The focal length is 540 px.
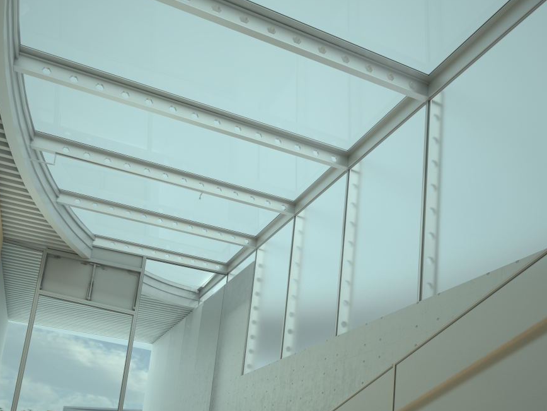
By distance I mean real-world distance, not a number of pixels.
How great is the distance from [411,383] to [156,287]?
30.7 feet

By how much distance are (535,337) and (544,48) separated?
3.86 m

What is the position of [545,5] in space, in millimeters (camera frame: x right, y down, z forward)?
(2461, -1702, 5766)

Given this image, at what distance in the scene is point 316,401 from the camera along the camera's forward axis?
23.0 feet

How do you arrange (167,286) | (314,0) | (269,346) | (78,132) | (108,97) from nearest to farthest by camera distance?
(314,0)
(108,97)
(78,132)
(269,346)
(167,286)

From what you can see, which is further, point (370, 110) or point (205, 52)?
point (370, 110)

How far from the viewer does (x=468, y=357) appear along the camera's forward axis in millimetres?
2730

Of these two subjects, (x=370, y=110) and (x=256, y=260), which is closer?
(x=370, y=110)

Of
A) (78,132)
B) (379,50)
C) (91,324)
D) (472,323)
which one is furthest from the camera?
(91,324)

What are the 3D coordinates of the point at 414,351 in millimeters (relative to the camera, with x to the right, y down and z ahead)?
(851, 840, 3134)

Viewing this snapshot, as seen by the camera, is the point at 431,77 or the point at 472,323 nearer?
the point at 472,323

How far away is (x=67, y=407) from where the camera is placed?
983cm

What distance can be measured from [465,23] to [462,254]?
2.39 m

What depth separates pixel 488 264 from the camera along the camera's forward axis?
5100 millimetres

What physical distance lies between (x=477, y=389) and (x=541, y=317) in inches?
18.3

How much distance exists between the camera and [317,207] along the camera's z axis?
357 inches

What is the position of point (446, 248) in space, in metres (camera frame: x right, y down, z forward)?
(1.79, 0.44, 5.74)

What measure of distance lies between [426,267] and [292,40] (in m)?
2.77

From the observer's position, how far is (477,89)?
246 inches

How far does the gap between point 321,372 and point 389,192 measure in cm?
248

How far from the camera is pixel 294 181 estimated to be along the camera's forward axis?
928 centimetres

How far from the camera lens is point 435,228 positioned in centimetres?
603

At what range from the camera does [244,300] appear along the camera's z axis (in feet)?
35.9
